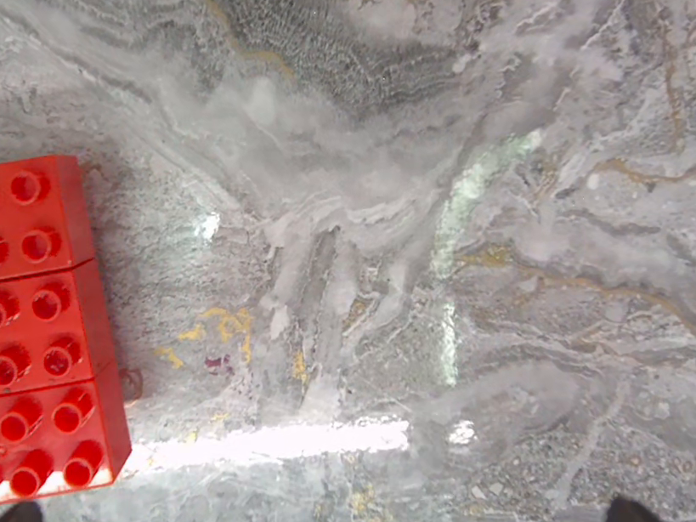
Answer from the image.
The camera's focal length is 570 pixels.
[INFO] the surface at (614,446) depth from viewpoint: 230 mm.
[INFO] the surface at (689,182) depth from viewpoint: 215 mm.
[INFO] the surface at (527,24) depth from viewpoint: 201 mm.
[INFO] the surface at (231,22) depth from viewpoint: 194 mm.
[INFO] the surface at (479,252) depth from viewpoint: 214 mm.
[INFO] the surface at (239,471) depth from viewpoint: 222 mm.
